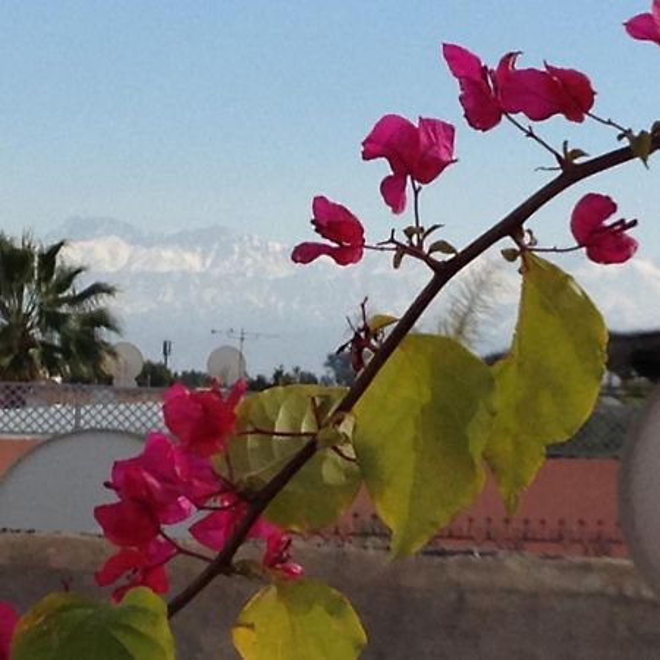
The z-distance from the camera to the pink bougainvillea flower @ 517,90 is 36.8 in.
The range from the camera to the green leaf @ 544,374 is 36.7 in.
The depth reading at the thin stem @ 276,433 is 37.9 in.
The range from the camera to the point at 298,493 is 38.4 in.
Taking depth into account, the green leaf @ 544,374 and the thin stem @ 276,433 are 4.5 in apart.
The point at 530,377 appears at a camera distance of 36.9 in.
